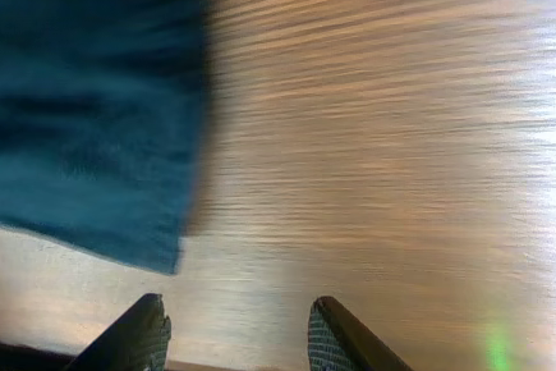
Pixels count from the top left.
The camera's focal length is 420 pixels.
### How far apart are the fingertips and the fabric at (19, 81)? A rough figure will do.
The gap is 4 in.

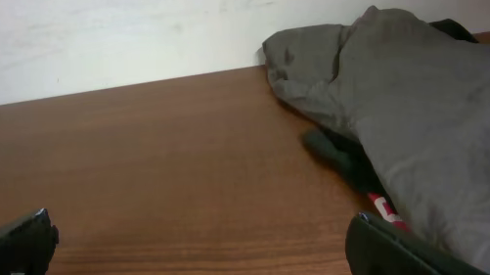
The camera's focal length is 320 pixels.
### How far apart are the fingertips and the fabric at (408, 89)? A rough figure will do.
The gap is 14 in.

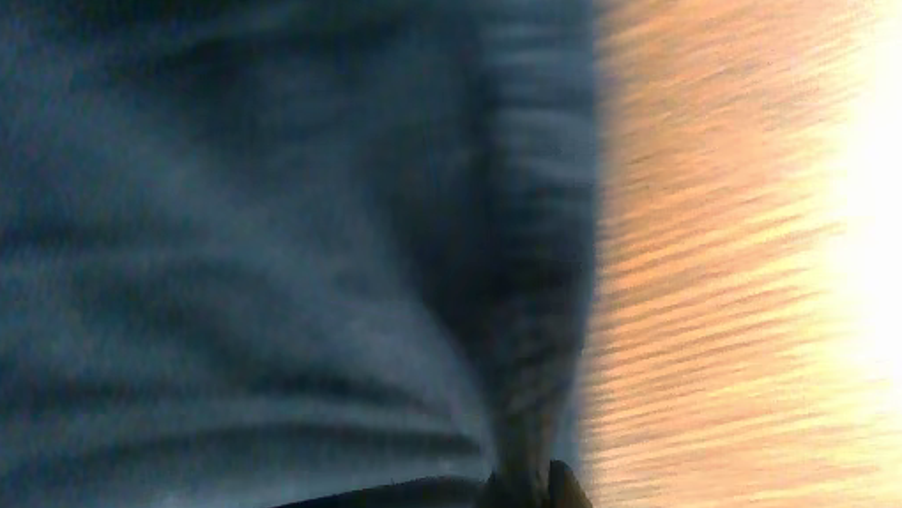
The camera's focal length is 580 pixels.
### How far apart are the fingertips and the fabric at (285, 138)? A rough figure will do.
The gap is 3 in.

